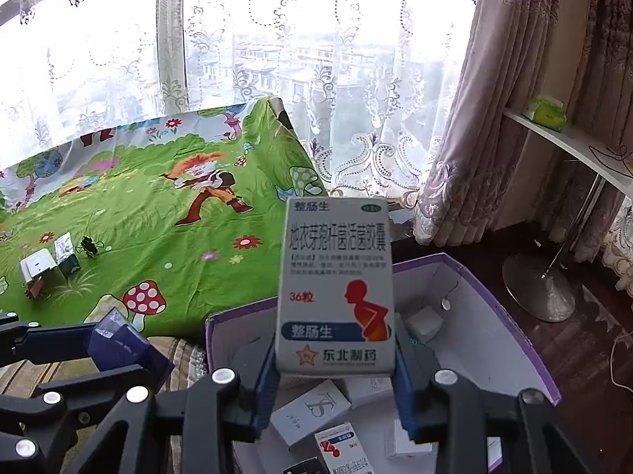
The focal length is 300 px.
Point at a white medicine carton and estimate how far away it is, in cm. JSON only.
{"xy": [336, 296], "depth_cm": 10.1}
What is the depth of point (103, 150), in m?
0.57
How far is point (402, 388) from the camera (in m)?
0.08
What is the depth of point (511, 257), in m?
1.30
